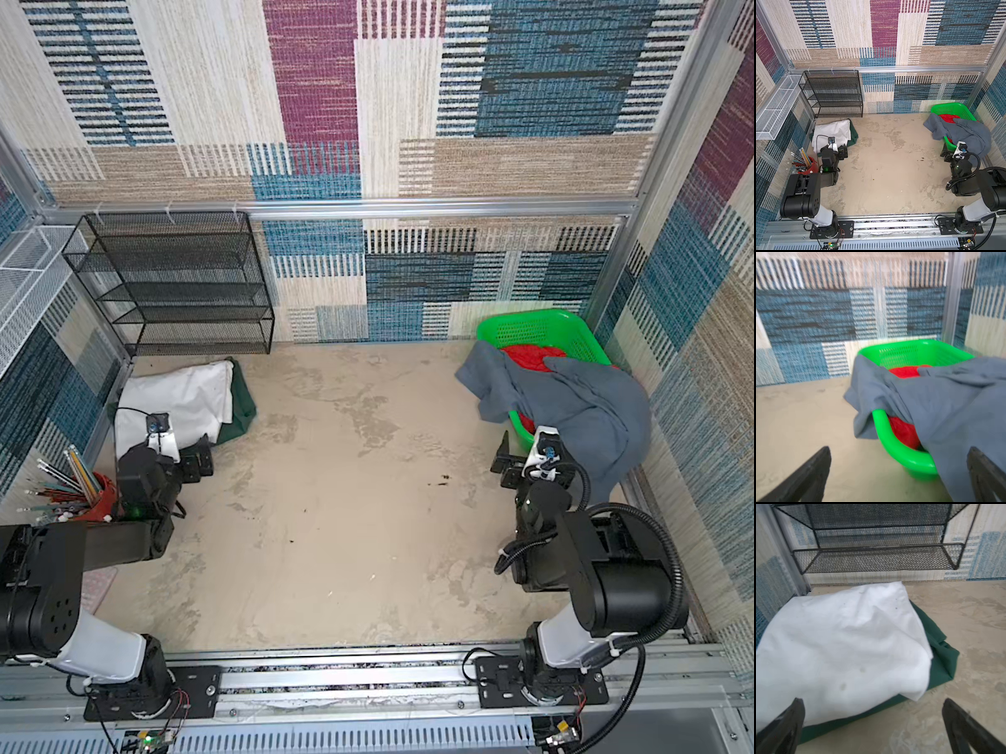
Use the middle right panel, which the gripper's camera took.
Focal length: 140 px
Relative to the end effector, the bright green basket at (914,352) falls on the right.
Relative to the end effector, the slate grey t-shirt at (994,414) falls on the right.
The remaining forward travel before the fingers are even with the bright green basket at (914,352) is 39.8 cm.
